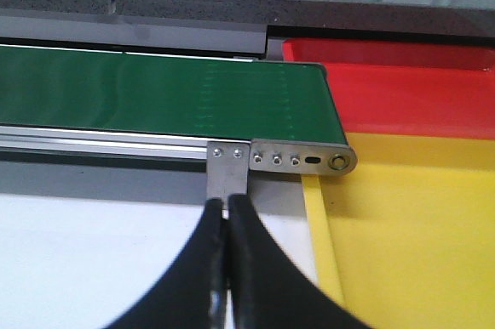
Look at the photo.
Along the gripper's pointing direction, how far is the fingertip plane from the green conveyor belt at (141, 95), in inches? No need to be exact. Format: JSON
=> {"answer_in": 10}
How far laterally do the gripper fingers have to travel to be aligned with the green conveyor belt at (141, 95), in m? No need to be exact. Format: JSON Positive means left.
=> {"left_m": 0.08}
